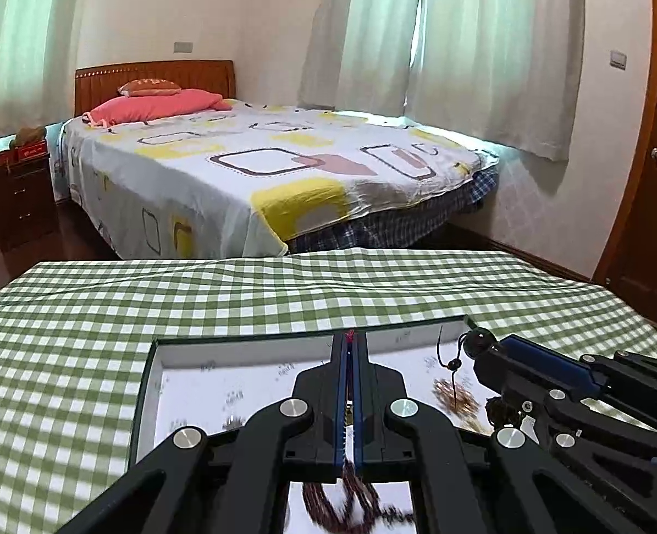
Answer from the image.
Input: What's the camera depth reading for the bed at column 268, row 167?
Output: 69.4 centimeters from the camera.
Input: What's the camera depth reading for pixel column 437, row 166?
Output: 114.8 centimeters from the camera.
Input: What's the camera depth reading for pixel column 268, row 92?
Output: 232.3 centimeters from the camera.
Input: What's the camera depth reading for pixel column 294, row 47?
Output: 203.4 centimeters from the camera.
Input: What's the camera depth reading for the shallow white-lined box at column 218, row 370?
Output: 30.3 centimeters from the camera.
